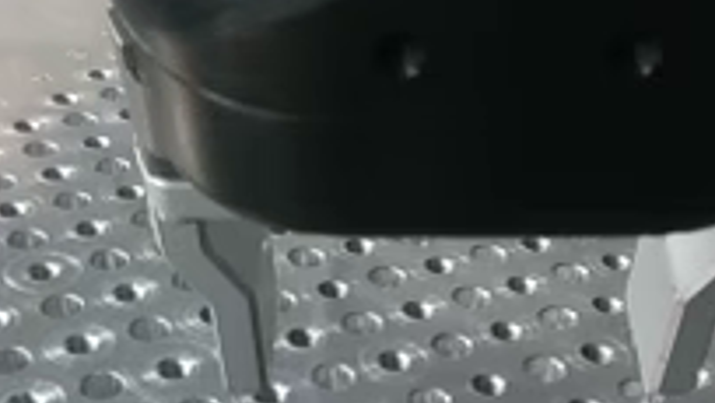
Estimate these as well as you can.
- the point at (162,397) camera depth: 20.1 cm
- spatial distance the point at (485,306) to the point at (597,345): 2.6 cm
- the point at (597,345) depth (from camera): 22.9 cm
- the point at (502,324) distance from lens: 23.3 cm
- the point at (113,278) camera depth: 23.5 cm
- lens-to-point at (611,327) distance: 23.6 cm
